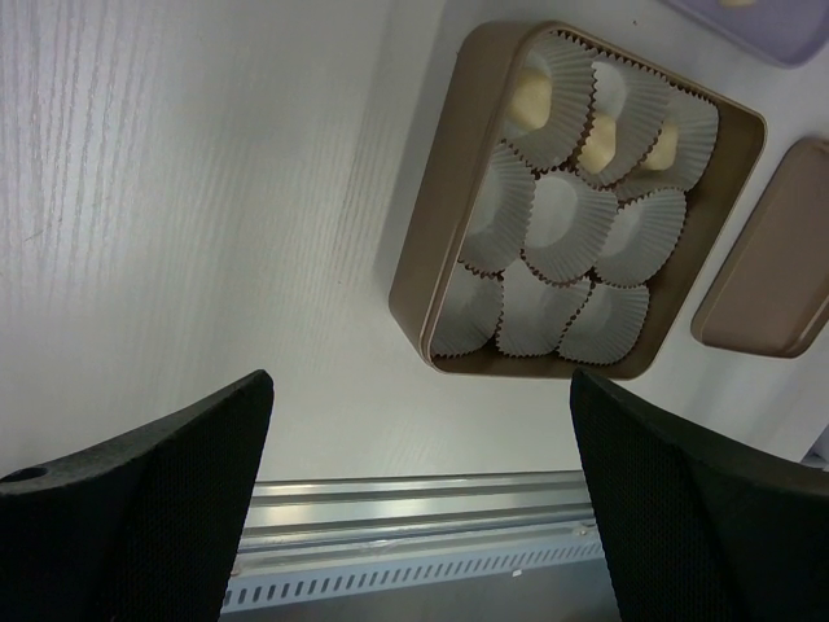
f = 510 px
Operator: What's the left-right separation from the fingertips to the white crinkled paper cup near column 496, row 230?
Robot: 0.047 m right.
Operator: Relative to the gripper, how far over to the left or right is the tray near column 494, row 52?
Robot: 0.036 m right.
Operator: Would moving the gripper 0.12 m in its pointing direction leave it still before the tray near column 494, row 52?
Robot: Yes.
